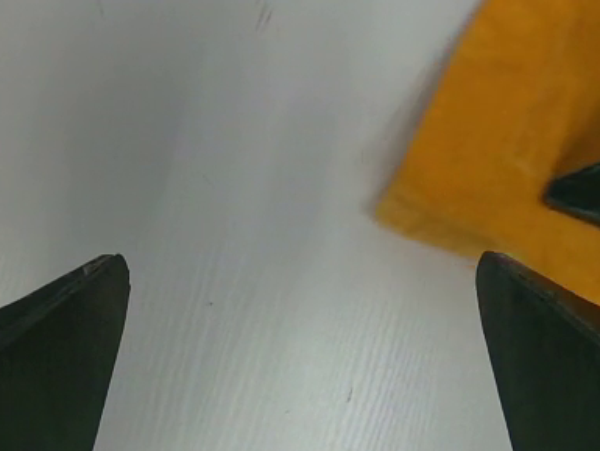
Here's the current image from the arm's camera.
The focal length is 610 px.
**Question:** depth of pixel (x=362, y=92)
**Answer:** 313 mm.

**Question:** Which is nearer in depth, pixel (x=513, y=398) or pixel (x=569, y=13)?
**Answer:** Pixel (x=513, y=398).

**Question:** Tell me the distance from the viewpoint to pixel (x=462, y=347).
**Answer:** 326 mm.

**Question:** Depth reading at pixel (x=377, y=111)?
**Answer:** 315 mm.

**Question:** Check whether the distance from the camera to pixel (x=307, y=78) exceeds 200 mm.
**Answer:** Yes.

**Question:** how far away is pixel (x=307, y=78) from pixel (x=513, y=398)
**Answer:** 214 mm.

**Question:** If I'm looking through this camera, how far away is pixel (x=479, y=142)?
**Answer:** 322 mm.

